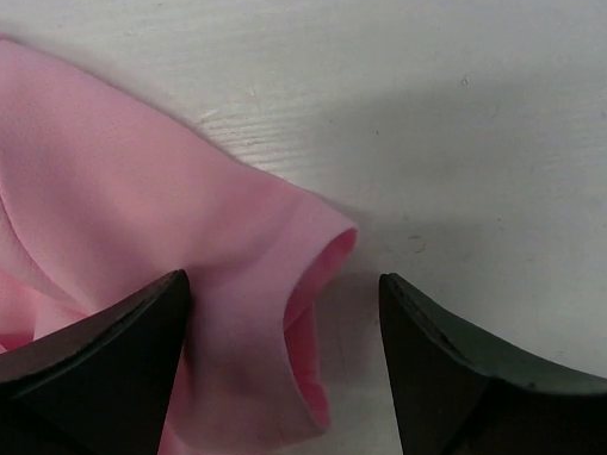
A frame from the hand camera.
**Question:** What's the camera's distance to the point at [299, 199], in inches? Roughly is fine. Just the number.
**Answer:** 6

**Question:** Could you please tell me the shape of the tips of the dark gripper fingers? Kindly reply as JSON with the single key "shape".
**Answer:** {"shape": "rounded"}

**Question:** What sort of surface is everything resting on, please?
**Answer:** A flat, pale grey surface

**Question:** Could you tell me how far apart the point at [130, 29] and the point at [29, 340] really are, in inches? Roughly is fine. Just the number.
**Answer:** 4

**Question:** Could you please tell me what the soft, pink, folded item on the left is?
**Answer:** It is a piece of pink fabric.

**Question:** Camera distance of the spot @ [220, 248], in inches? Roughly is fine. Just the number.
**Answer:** 6

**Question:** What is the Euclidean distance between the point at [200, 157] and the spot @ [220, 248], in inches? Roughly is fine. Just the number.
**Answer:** 1

